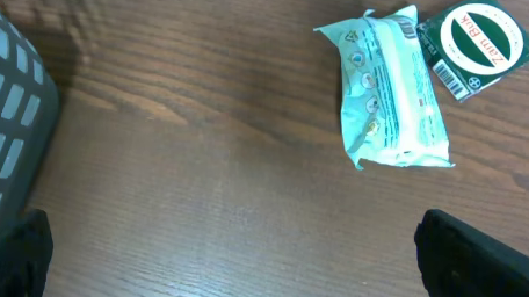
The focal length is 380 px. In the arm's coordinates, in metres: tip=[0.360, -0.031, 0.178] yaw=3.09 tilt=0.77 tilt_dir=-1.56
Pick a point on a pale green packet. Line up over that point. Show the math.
Pale green packet: at (395, 133)
Where the gripper would land: (245, 225)
Gap right in the image ≈ 0.099 m
Gap up in the image ≈ 0.059 m
Image right, in the arm's axes = (cos(yaw), sin(yaw)) = (cos(3.09), sin(3.09)) = (-0.999, 0.052)
Image up, in the arm's axes = (-sin(yaw), cos(yaw)) = (-0.052, -0.999)
Move = gap right × image right + gap up × image up = 0.099 × (-0.999, 0.052) + 0.059 × (-0.052, -0.999) = (-0.102, -0.054) m
New position = tip + move = (0.360, -0.031) + (-0.102, -0.054) = (0.258, -0.085) m
Distance to move = √((-0.102)² + (-0.054)²) = 0.115 m
Lined up already (within 0.02 m)? 0.115 ≥ 0.02, so no
